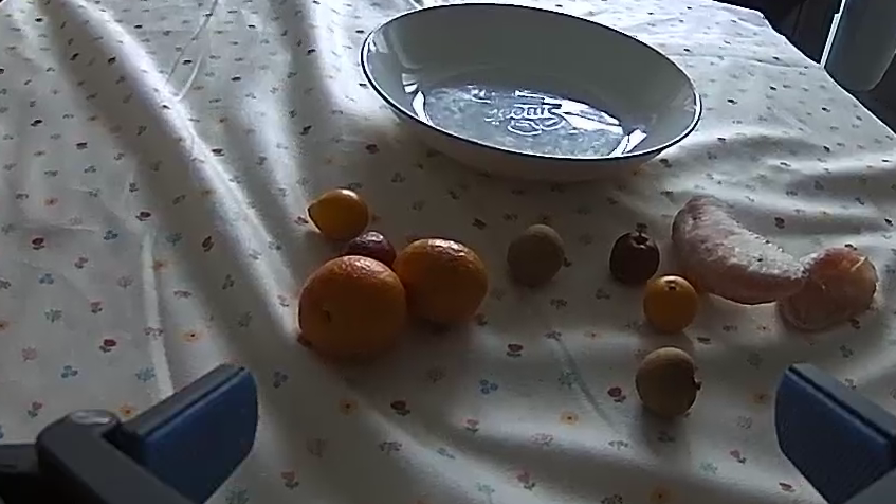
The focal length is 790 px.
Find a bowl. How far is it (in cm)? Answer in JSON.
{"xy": [529, 55], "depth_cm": 54.6}
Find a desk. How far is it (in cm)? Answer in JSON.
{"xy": [53, 198], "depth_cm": 35.8}
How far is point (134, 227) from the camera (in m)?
0.355
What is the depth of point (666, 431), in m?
0.307
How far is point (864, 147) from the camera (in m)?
0.554
